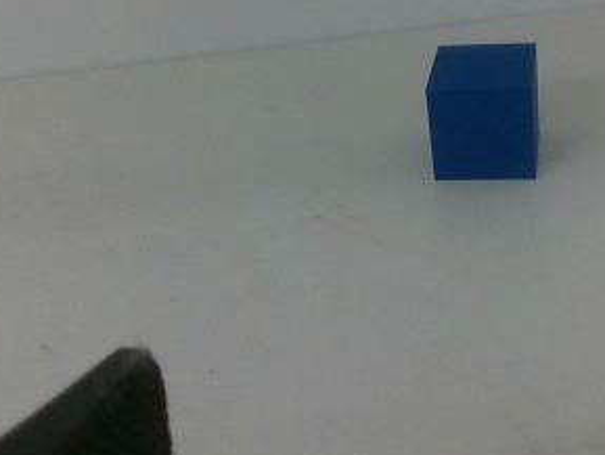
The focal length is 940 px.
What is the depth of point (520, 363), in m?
0.341
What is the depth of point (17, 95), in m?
0.618
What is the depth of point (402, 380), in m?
0.340
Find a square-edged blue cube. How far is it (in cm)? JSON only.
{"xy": [484, 74], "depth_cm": 43.7}
